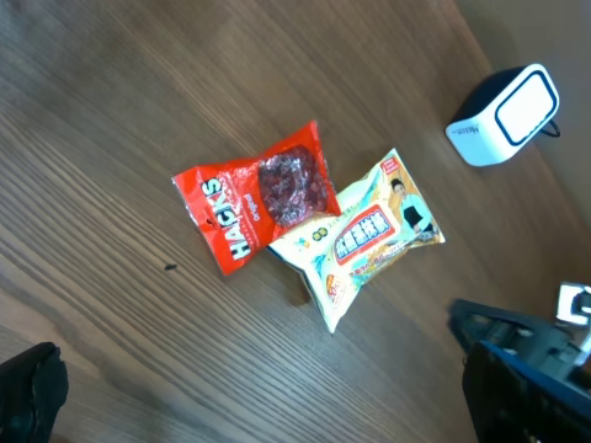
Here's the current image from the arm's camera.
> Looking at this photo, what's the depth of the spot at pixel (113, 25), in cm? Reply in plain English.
The camera sees the spot at pixel (113, 25) at a depth of 35.6cm.
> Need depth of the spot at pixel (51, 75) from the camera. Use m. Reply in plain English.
Looking through the camera, the spot at pixel (51, 75) is about 0.334m away.
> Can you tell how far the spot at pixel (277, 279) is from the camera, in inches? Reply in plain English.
Along the camera's viewing axis, the spot at pixel (277, 279) is 18.4in out.
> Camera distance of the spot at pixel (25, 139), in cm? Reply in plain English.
The depth of the spot at pixel (25, 139) is 32.8cm.
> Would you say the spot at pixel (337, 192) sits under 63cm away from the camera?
yes
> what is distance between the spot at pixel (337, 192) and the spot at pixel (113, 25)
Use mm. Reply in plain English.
The spot at pixel (337, 192) and the spot at pixel (113, 25) sit about 301mm from each other.
